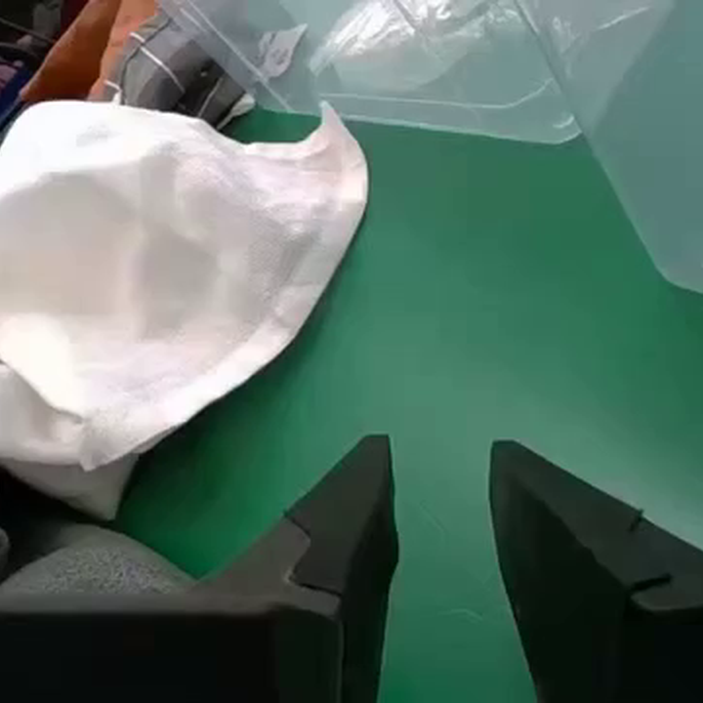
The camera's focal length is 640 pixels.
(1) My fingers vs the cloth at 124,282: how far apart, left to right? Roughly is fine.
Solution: 11 cm left
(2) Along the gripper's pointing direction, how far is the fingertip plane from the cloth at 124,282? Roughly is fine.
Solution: ~14 cm
